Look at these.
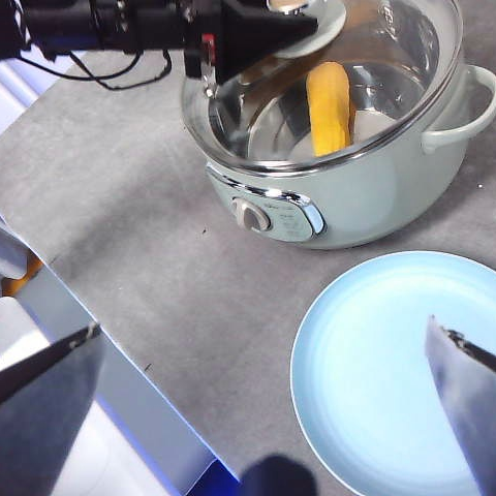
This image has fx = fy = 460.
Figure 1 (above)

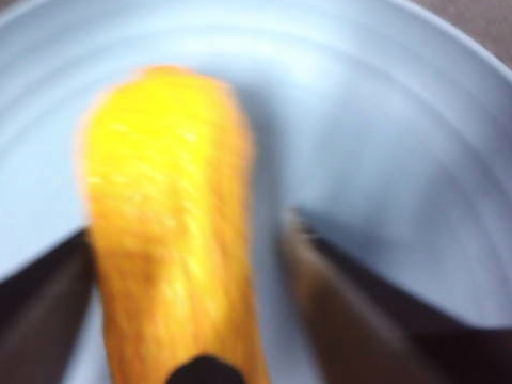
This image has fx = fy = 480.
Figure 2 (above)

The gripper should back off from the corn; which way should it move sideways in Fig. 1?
Left
